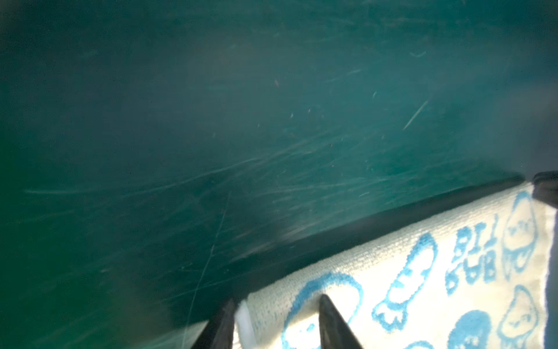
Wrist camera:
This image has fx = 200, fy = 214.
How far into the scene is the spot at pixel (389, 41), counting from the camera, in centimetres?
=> Depth: 11.0 cm.
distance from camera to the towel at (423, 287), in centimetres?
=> 11.9 cm.
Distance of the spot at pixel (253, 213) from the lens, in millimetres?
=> Close to 98 mm.
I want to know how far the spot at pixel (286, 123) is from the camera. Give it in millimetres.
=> It's roughly 98 mm from the lens.
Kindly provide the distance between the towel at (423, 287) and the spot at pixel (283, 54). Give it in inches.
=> 5.8 in
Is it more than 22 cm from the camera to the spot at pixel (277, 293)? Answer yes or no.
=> no
